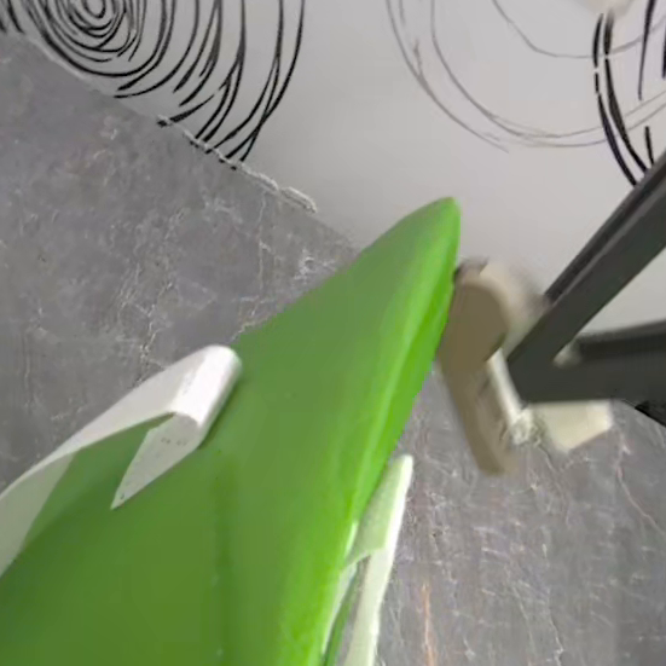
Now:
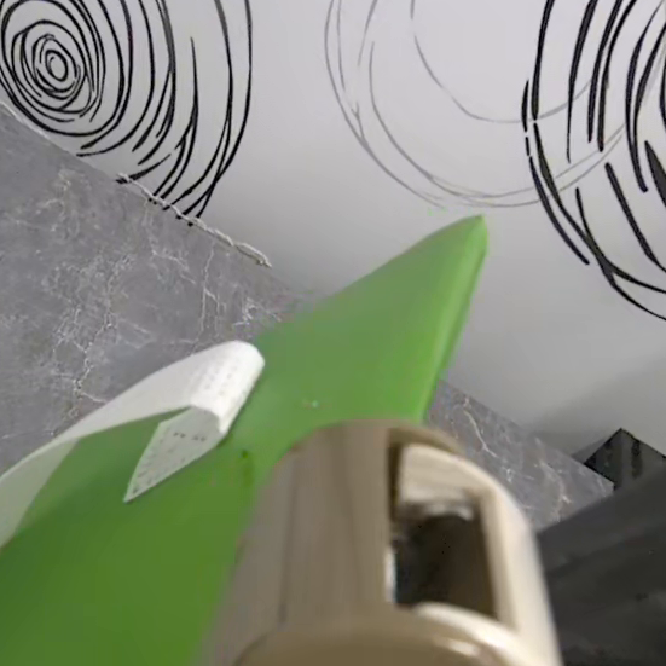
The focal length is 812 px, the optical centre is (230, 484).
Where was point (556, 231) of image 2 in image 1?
[622, 172]
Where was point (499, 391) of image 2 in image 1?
hidden
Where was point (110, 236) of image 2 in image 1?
[162, 188]
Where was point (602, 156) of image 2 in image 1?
out of view
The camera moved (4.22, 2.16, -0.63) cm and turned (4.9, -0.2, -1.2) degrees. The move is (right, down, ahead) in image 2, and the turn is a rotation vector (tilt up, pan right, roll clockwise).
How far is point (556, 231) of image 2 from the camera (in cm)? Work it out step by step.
Same point in image 1: (622, 172)
Lens distortion: small, but non-square pixels can throw off triangulation
Depth ≈ 56.9 cm
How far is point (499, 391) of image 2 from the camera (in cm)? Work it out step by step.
Same point in image 1: hidden, so can't triangulate
Depth ≈ 65.9 cm
